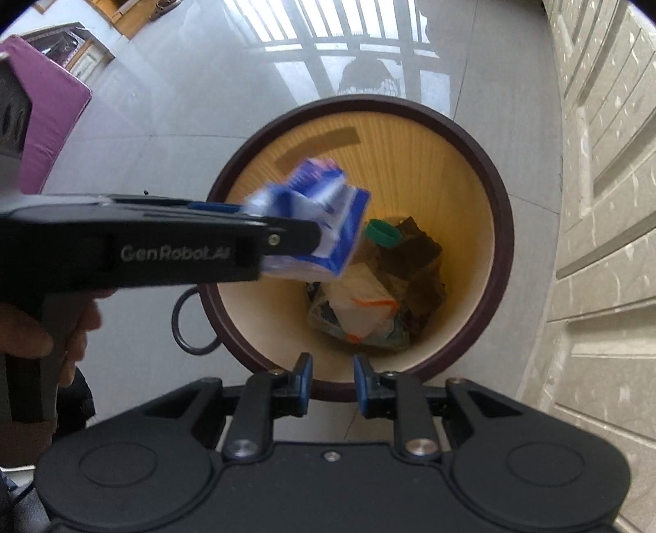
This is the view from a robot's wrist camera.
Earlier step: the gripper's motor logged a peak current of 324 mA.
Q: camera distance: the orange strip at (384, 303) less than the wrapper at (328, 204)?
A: no
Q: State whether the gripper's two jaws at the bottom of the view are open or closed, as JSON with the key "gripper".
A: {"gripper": "open"}
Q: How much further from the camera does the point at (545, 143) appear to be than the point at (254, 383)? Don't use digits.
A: thirty-four centimetres
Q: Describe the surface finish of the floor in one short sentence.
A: The floor is glossy grey tile that reflects light from a window.
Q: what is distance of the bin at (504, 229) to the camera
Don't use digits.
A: nineteen centimetres
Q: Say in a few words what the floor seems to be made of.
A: Ceramic or stone tiles
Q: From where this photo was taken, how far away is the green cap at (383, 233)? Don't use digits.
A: thirty-nine centimetres
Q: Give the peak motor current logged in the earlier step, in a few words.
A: 324 mA
